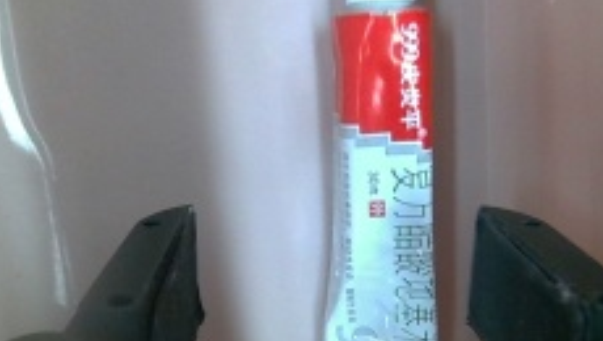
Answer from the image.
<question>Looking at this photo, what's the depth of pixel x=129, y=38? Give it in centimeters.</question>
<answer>13.4 cm</answer>
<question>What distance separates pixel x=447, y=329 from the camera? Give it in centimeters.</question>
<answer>15.0 cm</answer>
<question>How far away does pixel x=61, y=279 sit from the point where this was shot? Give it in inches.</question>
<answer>5.6 in</answer>
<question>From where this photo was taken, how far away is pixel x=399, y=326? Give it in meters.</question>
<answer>0.137 m</answer>
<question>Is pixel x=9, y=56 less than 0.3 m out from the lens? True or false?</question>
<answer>true</answer>
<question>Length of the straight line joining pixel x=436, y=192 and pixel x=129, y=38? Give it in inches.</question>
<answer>3.3 in</answer>
